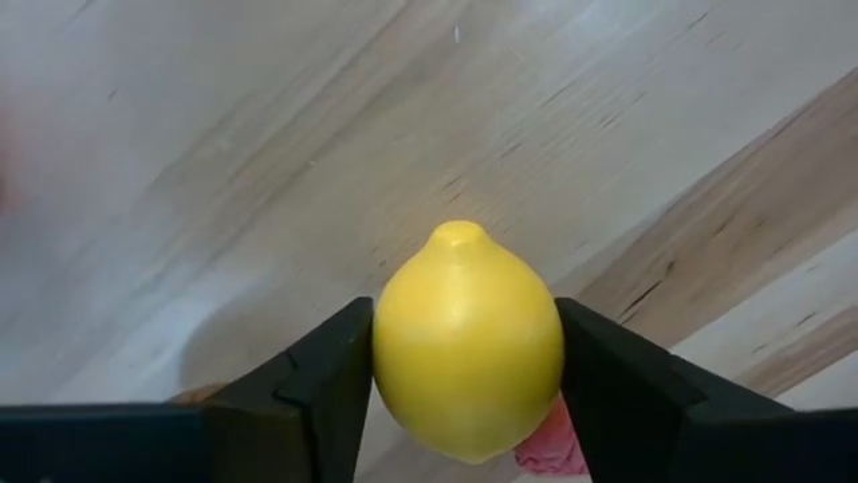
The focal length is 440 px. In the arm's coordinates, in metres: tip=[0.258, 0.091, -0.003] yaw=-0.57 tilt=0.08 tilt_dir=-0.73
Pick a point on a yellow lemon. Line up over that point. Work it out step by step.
Yellow lemon: pixel (467, 341)
Spot straight below the gripper: (472, 321)
Gap right in the picture ~ -0.005 m
Gap up in the picture ~ 0.010 m, after correcting for the viewing angle (in raw pixels, the point is below the landing spot)
Picture right, in the arm's axes = (cos(yaw), sin(yaw)) = (cos(-0.57), sin(-0.57)) = (0.842, -0.540)
Picture up, in the arm's axes = (-sin(yaw), cos(yaw)) = (0.540, 0.842)
Move = gap right * picture right + gap up * picture up = -0.005 * (0.842, -0.540) + 0.010 * (0.540, 0.842) = (0.001, 0.011) m
Target = tip + move = (0.258, 0.091) + (0.001, 0.011) = (0.259, 0.102) m
Length of the move = sqrt(0.001**2 + 0.011**2) = 0.011 m
Lined up already (within 0.02 m)? 0.011 < 0.02, so yes
